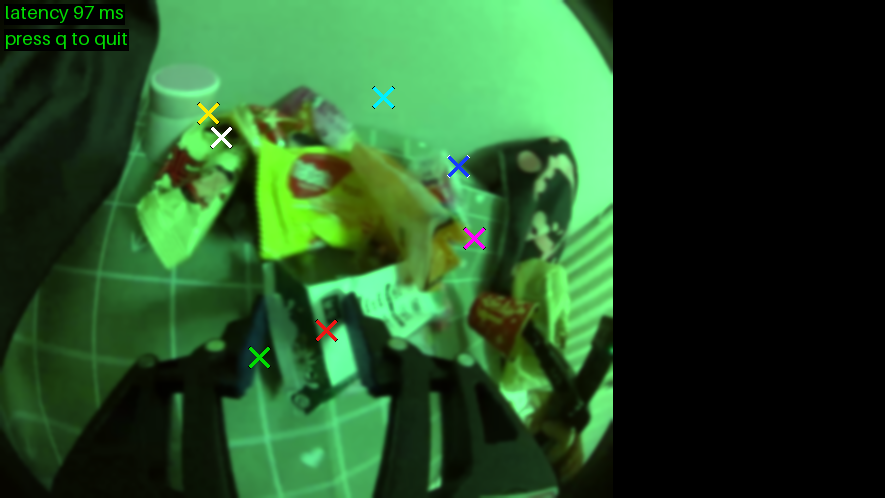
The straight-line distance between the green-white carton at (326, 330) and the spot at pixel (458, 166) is 312 millimetres.
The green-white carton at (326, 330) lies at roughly 107 millimetres from the camera.
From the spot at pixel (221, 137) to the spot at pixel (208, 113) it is 24 millimetres.
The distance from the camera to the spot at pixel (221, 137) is 136 millimetres.
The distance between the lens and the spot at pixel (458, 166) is 272 millimetres.
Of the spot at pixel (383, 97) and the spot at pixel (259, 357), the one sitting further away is the spot at pixel (383, 97).
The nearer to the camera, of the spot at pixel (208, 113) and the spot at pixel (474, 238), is the spot at pixel (208, 113).
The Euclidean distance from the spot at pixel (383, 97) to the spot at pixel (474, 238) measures 229 millimetres.
